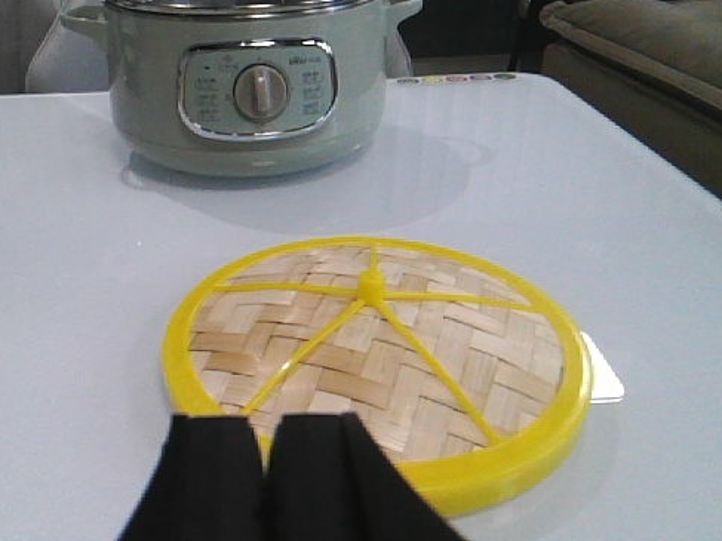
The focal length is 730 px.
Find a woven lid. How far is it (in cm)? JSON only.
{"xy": [374, 363], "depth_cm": 34.2}
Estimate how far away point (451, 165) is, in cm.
63.4
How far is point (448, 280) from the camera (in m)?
0.407
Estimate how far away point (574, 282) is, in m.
0.464
